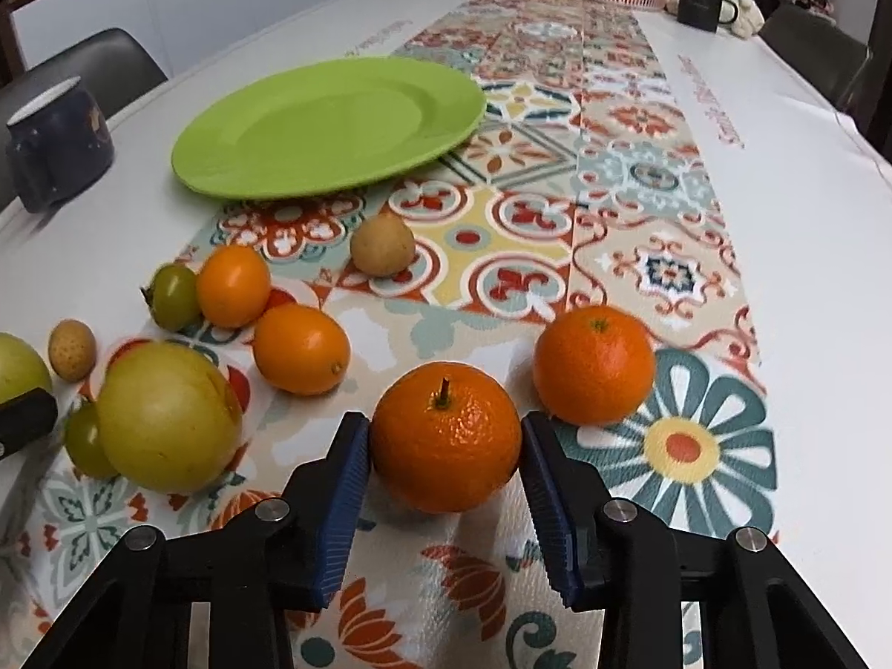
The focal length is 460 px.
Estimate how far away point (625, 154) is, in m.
0.279
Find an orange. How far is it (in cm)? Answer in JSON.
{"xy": [444, 424], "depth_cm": 10.2}
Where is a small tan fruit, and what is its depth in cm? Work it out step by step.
Pixel: (382, 243)
Opposite edges: (352, 261), (411, 231)
Size in the image = sqrt((411 - 352)^2 + (261 - 231)^2) = 66 px
Actual size ≈ 2.8 cm
Depth = focal length * actual size / size in the image = 460 * 2.8 / 66 = 19.5 cm
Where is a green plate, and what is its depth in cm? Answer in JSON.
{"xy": [345, 123], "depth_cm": 30.1}
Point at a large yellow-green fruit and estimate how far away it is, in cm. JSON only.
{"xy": [168, 411], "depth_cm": 11.0}
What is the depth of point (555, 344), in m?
0.141
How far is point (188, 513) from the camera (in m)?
0.127
